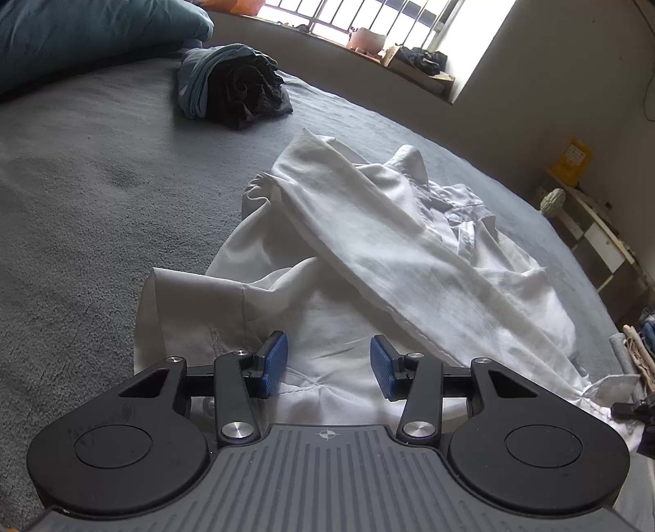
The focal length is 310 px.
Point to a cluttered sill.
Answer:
(378, 59)

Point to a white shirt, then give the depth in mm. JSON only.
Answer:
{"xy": [368, 254], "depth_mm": 235}

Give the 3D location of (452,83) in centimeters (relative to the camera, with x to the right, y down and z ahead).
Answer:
(65.7, -100.5, 133.9)

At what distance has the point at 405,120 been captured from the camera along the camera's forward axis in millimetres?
1395

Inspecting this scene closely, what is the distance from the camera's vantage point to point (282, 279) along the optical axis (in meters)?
0.18

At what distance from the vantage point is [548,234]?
2.552 ft

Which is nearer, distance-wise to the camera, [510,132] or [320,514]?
[320,514]

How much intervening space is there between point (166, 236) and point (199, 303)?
9.5cm

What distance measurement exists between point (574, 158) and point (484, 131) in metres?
0.60

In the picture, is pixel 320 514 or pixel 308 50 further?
pixel 308 50

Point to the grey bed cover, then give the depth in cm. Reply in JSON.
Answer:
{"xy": [82, 196], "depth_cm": 19.2}

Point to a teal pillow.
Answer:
[90, 32]

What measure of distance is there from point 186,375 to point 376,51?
6.306 feet

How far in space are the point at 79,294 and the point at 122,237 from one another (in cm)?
5.9

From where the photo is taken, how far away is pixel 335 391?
15.8 centimetres

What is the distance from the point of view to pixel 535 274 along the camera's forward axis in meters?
0.38

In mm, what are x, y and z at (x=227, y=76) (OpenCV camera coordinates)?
(-147, -272, 353)

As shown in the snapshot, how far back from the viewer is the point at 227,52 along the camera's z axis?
339 millimetres

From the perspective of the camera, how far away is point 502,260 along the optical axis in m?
0.39

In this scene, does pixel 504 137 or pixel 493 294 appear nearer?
pixel 493 294

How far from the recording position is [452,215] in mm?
422
